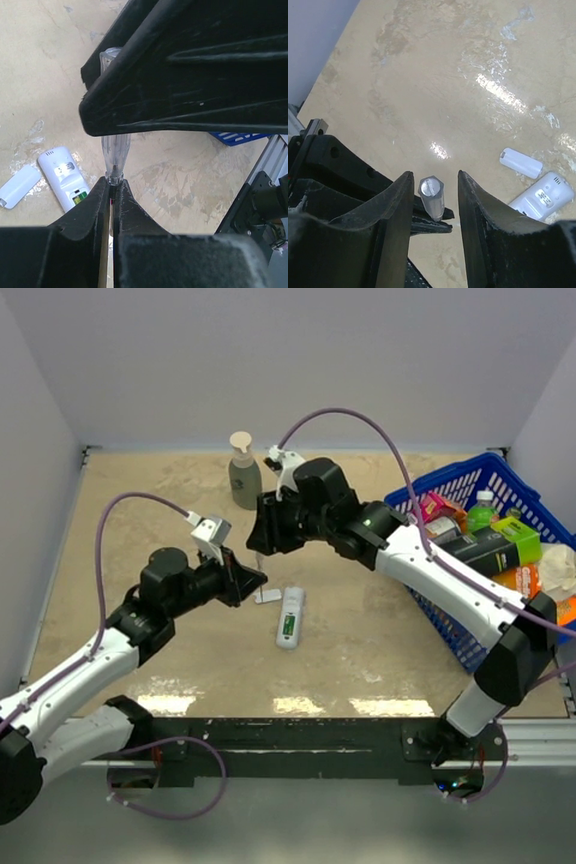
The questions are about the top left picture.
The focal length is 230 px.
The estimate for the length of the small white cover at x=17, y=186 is 6.1 cm.
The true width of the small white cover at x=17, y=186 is 2.7 cm.
